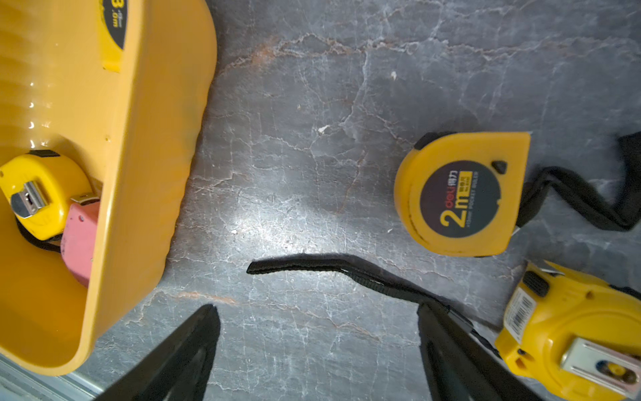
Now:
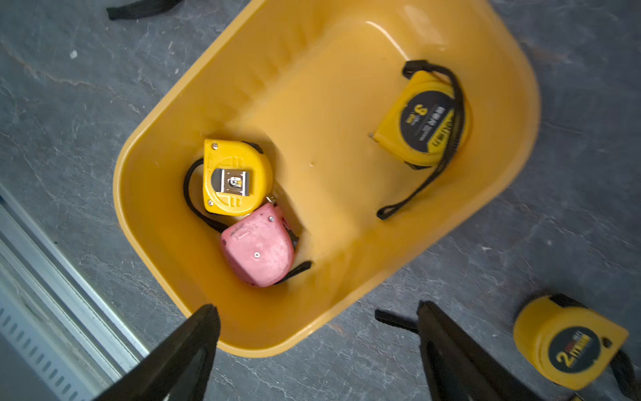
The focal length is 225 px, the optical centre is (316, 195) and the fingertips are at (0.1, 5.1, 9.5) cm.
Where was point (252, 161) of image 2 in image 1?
[35, 170]
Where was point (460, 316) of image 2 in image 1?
[338, 227]
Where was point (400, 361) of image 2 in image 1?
[305, 308]
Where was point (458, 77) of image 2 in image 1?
out of view
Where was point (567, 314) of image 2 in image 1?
[425, 155]
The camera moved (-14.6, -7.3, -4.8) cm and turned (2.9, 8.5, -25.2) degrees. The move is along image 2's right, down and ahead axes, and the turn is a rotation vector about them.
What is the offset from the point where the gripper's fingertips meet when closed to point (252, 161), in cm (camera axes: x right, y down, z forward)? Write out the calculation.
Same point in image 1: (35, 170)
Lens distortion: small
Corrected for the turn = (35, 170) rotated by (-2.9, -8.5, 25.2) degrees = (-15, 28)
Shift in x = -15 - 252 = -267 px
Pixels from centre = -15 - 316 = -331 px
Depth = (focal length × move right - pixels from centre × move ahead) / shift = (225 × (-14.6) - (-331) × (-4.8)) / (-267) = (-3285 - 1588.8) / (-267) = -4873.8 / (-267) = 18.3 cm
Right of the camera ≈ -5.1 cm
Down from the camera ≈ -2.5 cm
From the fingertips = (right, down, depth) - fingertips = (-5.1, -2.5, 18.3) - (0.1, 5.1, 9.5) = (-5.2, -7.6, 8.8) cm
Is that point where the fingertips would close? no
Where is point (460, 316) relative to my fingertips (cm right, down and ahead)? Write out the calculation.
Same point in image 1: (338, 227)
Lens distortion: small
Corrected for the turn = (338, 227) rotated by (-2.9, -8.5, 25.2) degrees = (287, 238)
Shift in x = 287 - 460 = -173 px
Pixels from centre = 287 - 316 = -29 px
Depth = (focal length × move right - pixels from centre × move ahead) / shift = (225 × (-14.6) - (-29) × (-4.8)) / (-173) = (-3285 - 139.2) / (-173) = -3424.2 / (-173) = 19.8 cm
Right of the camera ≈ 12.8 cm
Down from the camera ≈ 10.0 cm
From the fingertips = (right, down, depth) - fingertips = (12.8, 10.0, 19.8) - (0.1, 5.1, 9.5) = (12.7, 4.9, 10.3) cm
Is that point where the fingertips would close? no
